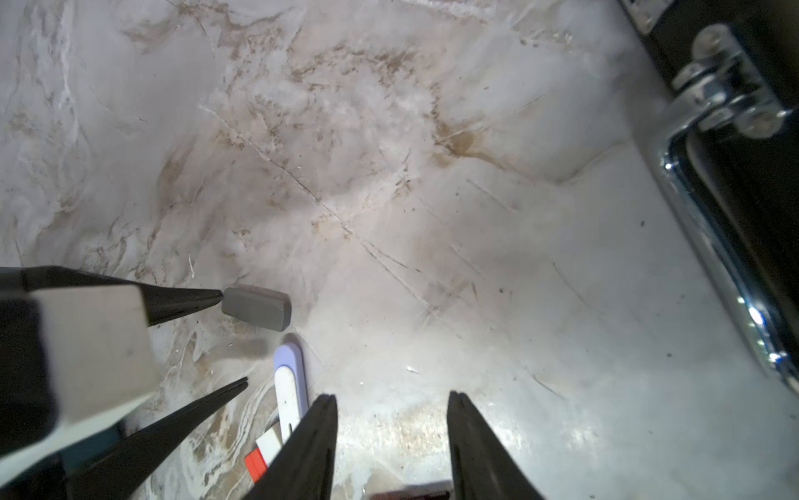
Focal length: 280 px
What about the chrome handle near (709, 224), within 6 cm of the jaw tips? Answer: no
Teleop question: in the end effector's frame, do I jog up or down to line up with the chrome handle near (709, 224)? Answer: up
